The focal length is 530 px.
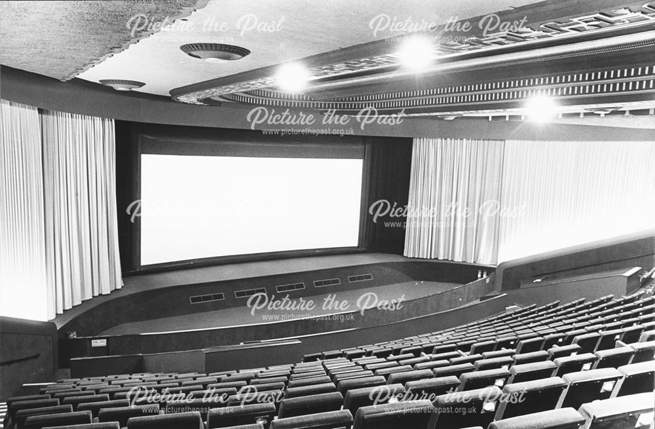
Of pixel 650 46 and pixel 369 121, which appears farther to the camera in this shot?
pixel 369 121

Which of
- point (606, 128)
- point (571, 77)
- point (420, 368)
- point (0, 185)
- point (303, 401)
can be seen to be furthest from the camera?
point (606, 128)

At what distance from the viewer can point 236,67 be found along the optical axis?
7.50 m

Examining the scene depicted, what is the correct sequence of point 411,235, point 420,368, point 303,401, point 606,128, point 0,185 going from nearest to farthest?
1. point 303,401
2. point 420,368
3. point 0,185
4. point 606,128
5. point 411,235

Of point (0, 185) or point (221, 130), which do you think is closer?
point (0, 185)

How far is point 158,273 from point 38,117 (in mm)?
4924

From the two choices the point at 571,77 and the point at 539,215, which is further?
the point at 539,215

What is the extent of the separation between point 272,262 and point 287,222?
1.24 metres

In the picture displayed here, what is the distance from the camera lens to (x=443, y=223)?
16656mm

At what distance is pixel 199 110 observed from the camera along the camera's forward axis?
12398mm

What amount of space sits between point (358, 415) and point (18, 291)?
7.84 metres

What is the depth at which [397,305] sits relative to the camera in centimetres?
1234

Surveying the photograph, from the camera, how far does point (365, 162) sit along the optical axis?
54.2 feet

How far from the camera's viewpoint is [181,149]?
42.9 feet

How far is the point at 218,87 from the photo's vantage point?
29.5 ft

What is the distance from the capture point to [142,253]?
12789 millimetres

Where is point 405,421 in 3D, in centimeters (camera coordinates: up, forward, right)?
(-116, 298, 44)

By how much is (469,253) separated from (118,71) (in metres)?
11.6

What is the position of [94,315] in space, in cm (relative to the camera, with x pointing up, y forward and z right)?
(-199, 1052, -459)

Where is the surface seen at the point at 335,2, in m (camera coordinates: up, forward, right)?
(1.69, 4.28, 0.07)

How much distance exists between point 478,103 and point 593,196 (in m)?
6.61

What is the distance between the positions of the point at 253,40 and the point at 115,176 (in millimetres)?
7533

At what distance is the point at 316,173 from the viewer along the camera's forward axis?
15664 millimetres
